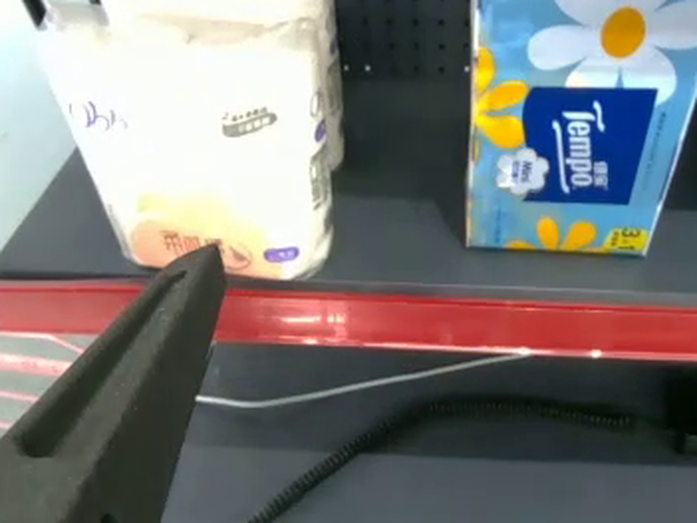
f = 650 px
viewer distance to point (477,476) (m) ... 0.771
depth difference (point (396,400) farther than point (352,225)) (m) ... 0.346
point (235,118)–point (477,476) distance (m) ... 0.555
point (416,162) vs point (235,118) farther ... point (416,162)
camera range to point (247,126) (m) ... 0.400
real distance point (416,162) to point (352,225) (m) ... 0.093
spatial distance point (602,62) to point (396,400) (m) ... 0.583
